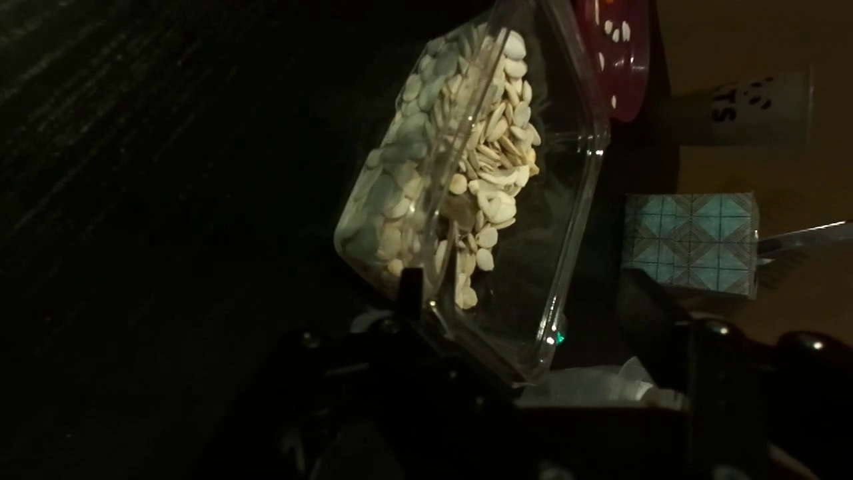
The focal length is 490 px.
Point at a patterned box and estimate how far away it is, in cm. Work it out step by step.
Position in the image: (691, 232)
Edges: (688, 287), (692, 195)
Apparent span = sqrt((692 - 688)**2 + (287 - 195)**2) = 92 px
Physical span ~ 10.1 cm
Depth = focal length * physical span / apparent span = 490 * 10.1 / 92 = 53.8 cm
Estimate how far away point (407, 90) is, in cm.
25.7
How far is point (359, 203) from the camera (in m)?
0.227
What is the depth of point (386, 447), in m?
0.261
